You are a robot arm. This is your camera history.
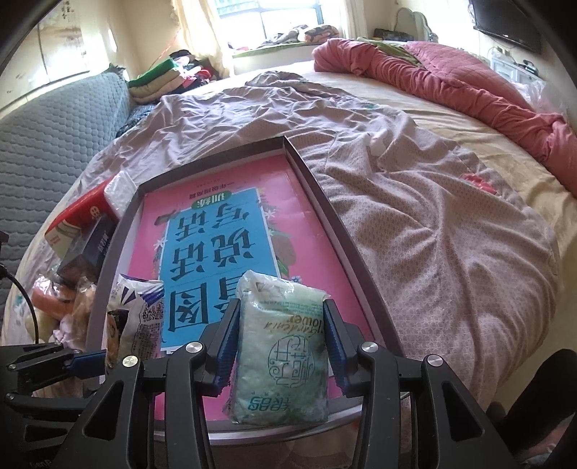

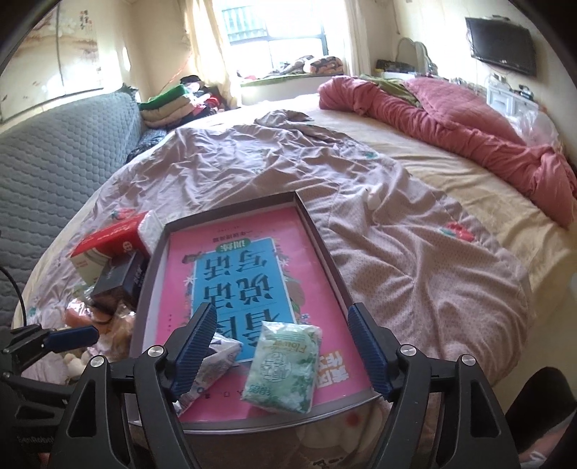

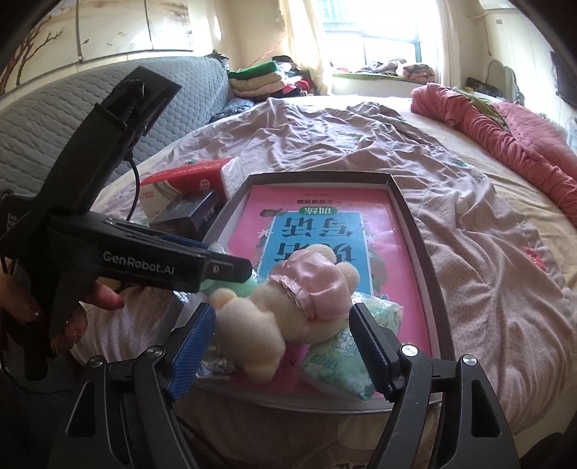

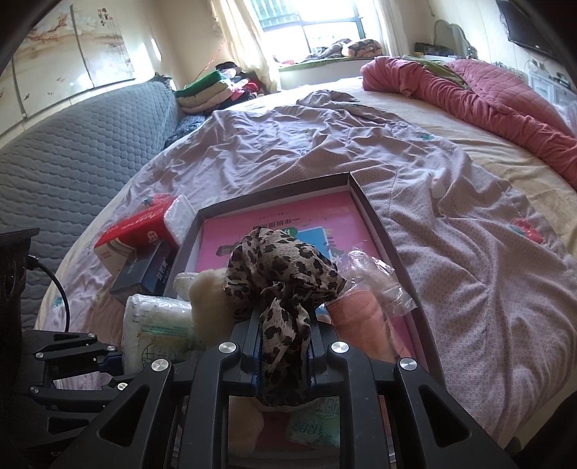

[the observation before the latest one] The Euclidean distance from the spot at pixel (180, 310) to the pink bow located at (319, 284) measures 0.132 m.
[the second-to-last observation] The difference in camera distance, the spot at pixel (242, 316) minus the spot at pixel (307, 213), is -0.174 m.
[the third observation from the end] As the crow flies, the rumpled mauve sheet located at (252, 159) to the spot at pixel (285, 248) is 0.378 m.
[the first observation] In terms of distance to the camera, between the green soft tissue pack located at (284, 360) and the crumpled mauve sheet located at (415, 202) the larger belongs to the crumpled mauve sheet.
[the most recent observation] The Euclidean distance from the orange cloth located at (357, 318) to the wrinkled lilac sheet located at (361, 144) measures 0.403 m.
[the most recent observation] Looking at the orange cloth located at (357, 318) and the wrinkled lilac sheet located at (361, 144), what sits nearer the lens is the orange cloth.
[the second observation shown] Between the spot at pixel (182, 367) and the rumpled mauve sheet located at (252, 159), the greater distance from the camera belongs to the rumpled mauve sheet located at (252, 159).
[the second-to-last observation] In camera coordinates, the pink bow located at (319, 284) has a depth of 0.134 m.
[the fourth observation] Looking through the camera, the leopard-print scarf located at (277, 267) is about 0.105 m away.
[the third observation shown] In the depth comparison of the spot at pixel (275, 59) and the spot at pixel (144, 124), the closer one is the spot at pixel (144, 124).
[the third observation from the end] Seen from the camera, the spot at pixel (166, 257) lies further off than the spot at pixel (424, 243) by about 0.076 m.
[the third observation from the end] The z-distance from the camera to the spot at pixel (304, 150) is 0.548 m.
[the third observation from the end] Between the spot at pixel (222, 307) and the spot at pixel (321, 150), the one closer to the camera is the spot at pixel (222, 307).
